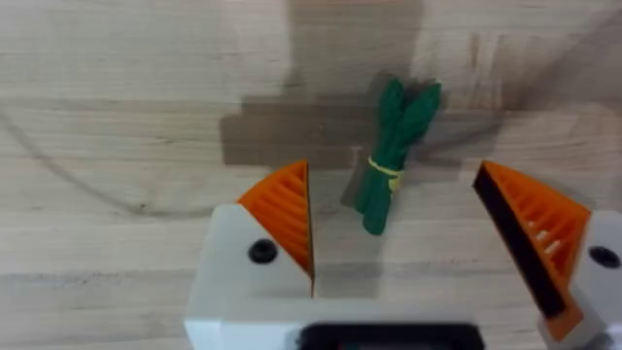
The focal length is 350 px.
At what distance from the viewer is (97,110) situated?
181mm

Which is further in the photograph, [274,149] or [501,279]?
[501,279]

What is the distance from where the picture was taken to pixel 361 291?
0.278 meters

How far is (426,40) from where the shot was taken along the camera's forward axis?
18.0 centimetres

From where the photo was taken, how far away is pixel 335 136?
0.203 meters

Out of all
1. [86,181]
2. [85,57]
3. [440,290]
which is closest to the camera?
[85,57]

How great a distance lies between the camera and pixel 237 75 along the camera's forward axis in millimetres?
179

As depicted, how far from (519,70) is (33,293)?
339 mm

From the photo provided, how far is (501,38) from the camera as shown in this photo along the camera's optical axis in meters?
0.184

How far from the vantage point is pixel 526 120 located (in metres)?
0.210

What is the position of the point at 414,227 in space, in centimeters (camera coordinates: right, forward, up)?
(7.4, 24.7, -3.4)

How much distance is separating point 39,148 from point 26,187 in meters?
0.028

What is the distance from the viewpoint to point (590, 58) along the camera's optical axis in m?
0.194

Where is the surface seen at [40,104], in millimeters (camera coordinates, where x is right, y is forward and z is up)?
(-134, 177, 37)

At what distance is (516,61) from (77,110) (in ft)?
0.762

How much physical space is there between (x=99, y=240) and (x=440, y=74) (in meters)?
0.228

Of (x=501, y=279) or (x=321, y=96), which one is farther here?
(x=501, y=279)

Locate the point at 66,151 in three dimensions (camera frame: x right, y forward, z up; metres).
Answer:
(-0.130, 0.191, 0.015)

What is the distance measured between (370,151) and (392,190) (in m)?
0.029

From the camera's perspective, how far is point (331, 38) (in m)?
0.175

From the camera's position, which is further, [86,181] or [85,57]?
[86,181]

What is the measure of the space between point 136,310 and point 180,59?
192 mm

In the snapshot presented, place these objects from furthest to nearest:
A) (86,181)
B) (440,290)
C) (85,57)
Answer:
(440,290) → (86,181) → (85,57)
